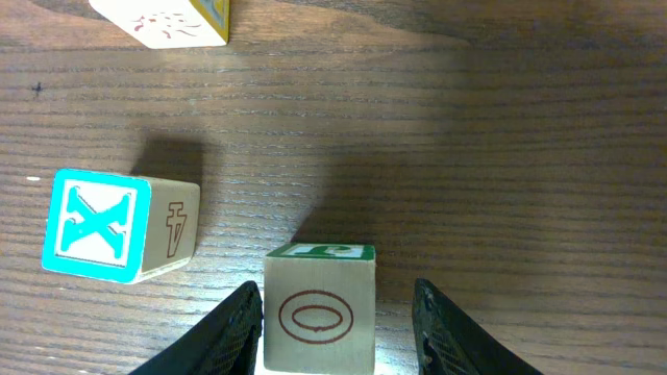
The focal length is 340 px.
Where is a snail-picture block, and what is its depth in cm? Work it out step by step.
Position in the image: (318, 274)
Endpoints: (265, 308), (374, 308)
Span in the image = 374 - 265 = 109 px
Physical span ≈ 2.9 cm
Depth = focal length × physical span / span in the image = 340 × 2.9 / 109 = 9.0 cm
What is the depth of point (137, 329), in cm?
12.3
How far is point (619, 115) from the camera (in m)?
0.109
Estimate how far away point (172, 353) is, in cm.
5.9
